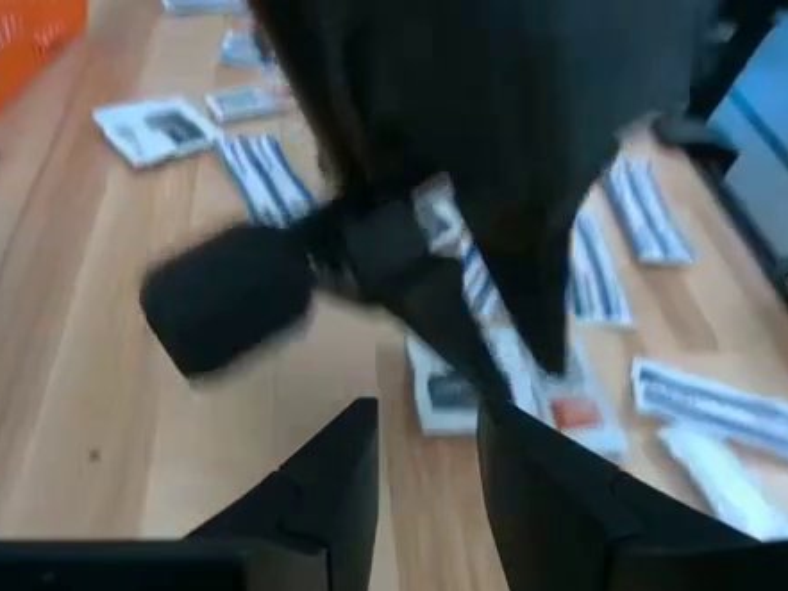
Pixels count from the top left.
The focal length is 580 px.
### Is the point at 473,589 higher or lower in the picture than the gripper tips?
Lower

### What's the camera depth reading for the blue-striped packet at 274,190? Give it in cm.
31.2

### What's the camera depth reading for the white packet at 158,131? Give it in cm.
32.8

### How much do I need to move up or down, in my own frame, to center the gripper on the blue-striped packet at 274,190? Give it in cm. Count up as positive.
+1.8

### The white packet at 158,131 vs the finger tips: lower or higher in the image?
Higher

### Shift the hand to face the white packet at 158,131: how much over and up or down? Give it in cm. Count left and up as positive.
(+13.7, +4.8)

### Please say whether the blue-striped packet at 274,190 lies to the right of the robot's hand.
No

